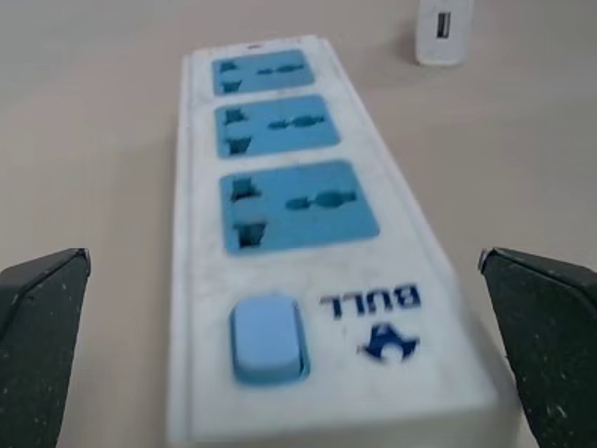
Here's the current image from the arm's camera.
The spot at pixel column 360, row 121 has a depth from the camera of 6.6 in.
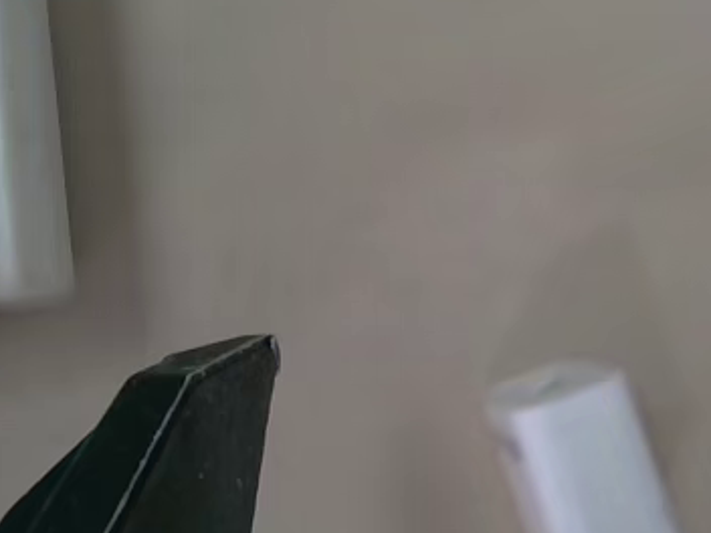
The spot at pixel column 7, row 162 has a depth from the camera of 5.6 in.
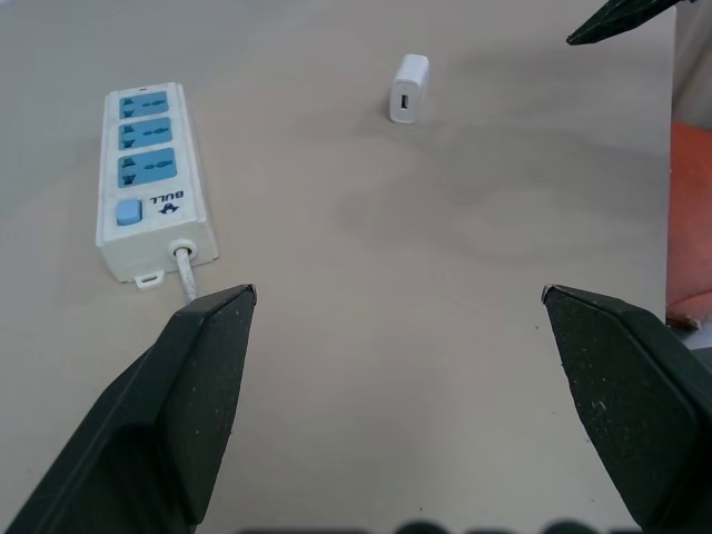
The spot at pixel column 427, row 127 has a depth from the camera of 13.6 in.
